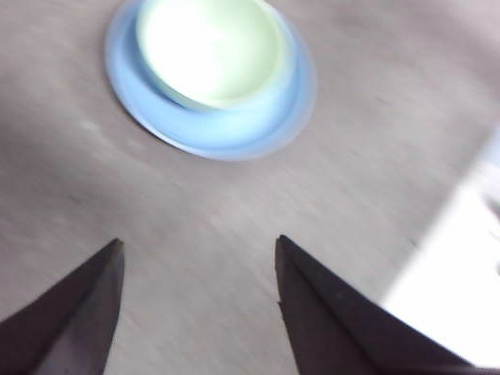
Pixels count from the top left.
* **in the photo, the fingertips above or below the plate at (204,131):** below
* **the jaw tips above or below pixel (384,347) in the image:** above
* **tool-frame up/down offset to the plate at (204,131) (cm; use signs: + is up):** -6
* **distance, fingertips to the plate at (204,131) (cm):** 30
